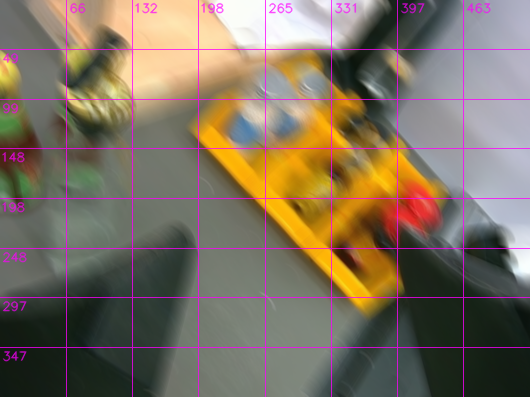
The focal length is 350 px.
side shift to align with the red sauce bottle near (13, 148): 24.2 cm to the left
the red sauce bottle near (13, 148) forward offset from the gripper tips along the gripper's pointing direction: 13.6 cm
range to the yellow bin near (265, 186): 50.2 cm
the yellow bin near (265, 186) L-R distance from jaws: 3.6 cm to the left
